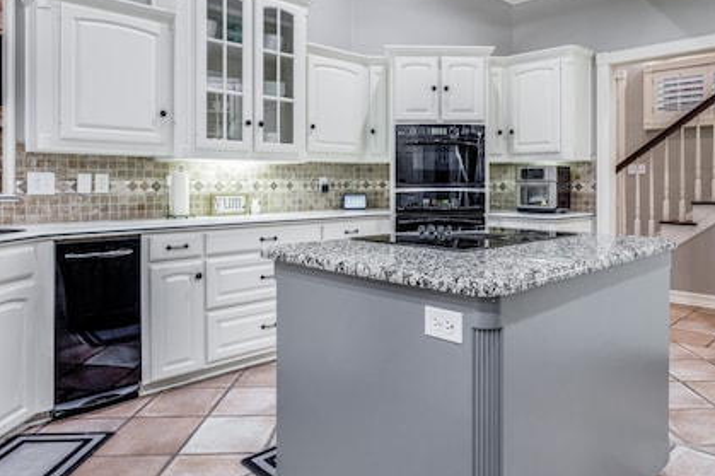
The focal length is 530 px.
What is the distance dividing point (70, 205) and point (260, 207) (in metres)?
1.13

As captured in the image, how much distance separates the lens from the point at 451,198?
4.02 metres

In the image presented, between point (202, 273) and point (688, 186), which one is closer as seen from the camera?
point (202, 273)

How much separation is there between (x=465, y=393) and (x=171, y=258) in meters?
2.08

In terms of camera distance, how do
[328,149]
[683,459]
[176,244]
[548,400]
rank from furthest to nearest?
[328,149], [176,244], [683,459], [548,400]

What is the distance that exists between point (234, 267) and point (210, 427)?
2.95 ft

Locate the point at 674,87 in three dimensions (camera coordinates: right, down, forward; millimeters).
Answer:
(3069, -1444, 4709)

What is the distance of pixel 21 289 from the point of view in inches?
98.2

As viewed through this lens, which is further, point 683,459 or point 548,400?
point 683,459

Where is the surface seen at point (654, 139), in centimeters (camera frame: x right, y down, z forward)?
(272, -90, 452)

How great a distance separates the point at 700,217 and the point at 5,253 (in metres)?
4.83

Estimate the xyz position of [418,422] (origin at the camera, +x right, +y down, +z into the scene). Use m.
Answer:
(0.16, 0.46, 1.37)

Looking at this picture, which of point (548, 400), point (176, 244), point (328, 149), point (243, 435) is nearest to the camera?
point (548, 400)

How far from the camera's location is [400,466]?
56.3 inches

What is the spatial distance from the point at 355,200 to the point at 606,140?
211 cm

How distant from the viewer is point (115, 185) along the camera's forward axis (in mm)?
3272

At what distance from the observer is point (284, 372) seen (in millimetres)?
1817

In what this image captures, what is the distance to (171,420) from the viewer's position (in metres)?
2.67

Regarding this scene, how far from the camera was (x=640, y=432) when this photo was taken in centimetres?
178

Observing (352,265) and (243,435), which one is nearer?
(352,265)

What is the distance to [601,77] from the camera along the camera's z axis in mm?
4060

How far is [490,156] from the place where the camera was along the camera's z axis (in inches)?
168

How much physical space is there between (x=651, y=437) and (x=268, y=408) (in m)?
1.71
